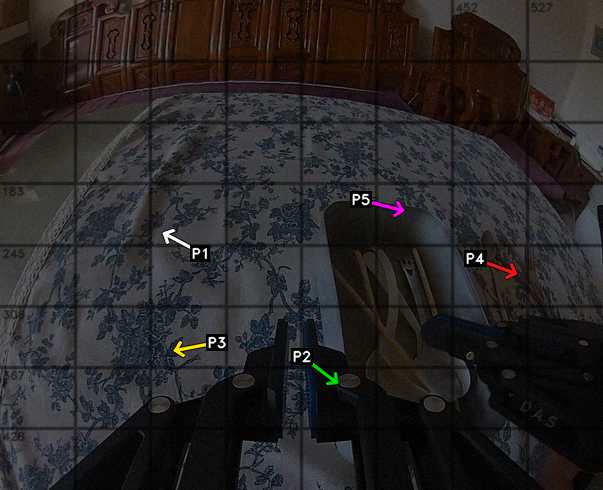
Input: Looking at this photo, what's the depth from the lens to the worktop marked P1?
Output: 0.260m
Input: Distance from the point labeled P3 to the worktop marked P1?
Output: 0.130m
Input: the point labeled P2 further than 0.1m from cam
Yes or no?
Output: no
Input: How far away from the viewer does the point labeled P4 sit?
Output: 0.283m
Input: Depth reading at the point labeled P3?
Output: 0.183m
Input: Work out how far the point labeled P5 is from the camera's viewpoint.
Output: 0.248m
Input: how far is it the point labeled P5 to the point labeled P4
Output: 0.205m
